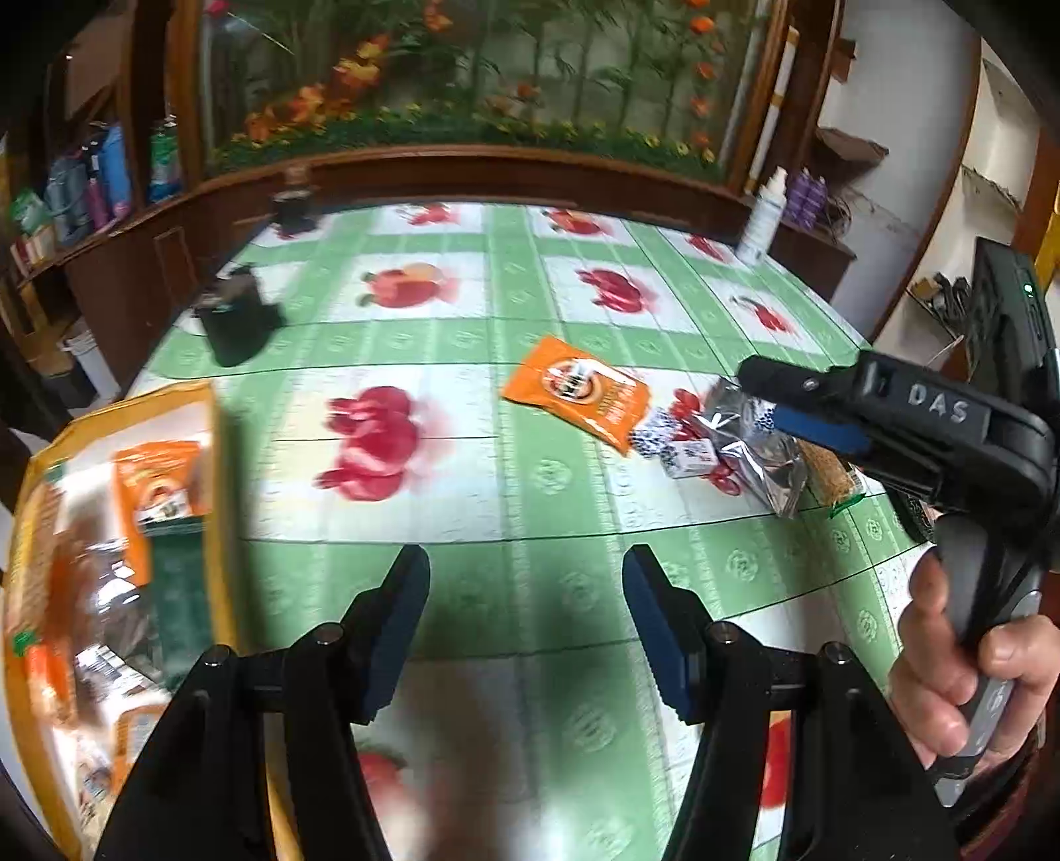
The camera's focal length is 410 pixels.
To approach the silver foil bag at (763, 455), should a gripper at the image's centre head right or left in the picture? Right.
What sign is the silver foil bag at (763, 455)'s horizontal offset from centre if rightward counts as positive, positive or negative? Positive.
